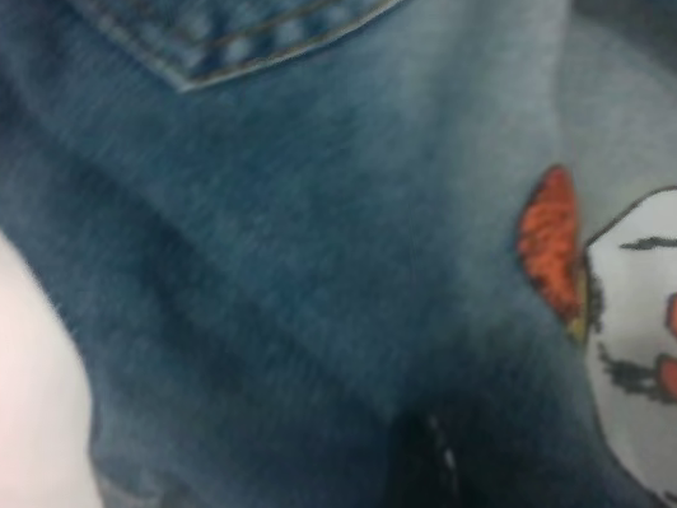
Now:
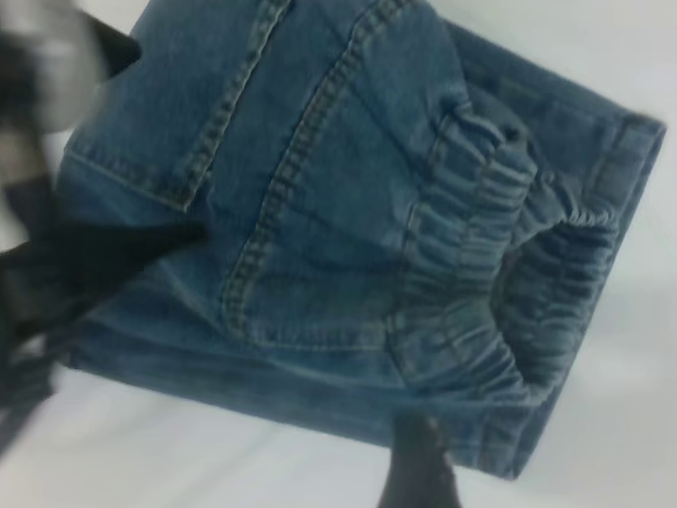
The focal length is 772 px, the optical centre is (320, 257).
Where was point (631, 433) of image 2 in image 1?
out of view
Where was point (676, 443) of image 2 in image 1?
out of view
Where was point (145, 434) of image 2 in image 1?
out of view
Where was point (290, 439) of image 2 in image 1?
out of view
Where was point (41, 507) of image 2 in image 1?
out of view
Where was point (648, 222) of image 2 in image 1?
out of view
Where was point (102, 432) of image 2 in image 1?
out of view
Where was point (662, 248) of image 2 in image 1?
out of view
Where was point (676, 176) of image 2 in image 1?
out of view
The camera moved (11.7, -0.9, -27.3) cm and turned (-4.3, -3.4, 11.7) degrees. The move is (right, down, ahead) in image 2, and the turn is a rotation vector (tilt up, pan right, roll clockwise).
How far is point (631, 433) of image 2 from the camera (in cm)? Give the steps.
Same point in image 1: out of view, so can't triangulate
Depth by eye ~ 36.1 cm
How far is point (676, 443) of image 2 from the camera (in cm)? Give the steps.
Same point in image 1: out of view, so can't triangulate
Depth by eye ~ 35.7 cm
